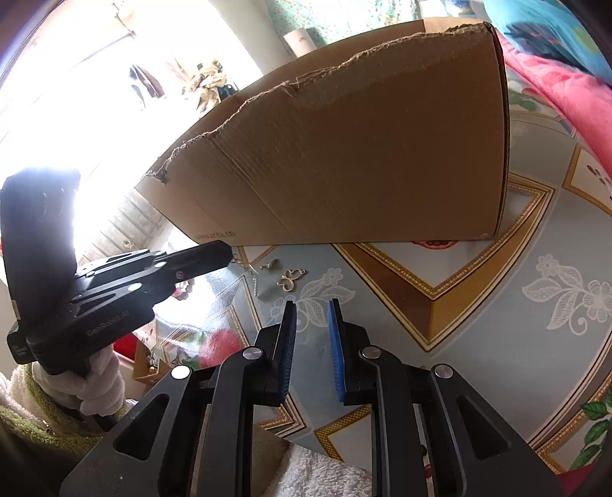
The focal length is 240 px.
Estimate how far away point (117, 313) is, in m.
0.085
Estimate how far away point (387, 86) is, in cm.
6.5
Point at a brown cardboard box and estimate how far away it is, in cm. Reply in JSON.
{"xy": [377, 137], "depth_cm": 8.7}
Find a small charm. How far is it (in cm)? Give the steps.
Location: (290, 275)
Opposite edges: (282, 288), (298, 268)
Span in pixels = sqrt((298 - 282)^2 + (288 - 268)^2) = 26 px
Actual span: about 1.9 cm
Depth = focal length * actual span / span in pixels = 240 * 1.9 / 26 = 17.5 cm
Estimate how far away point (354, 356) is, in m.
0.081
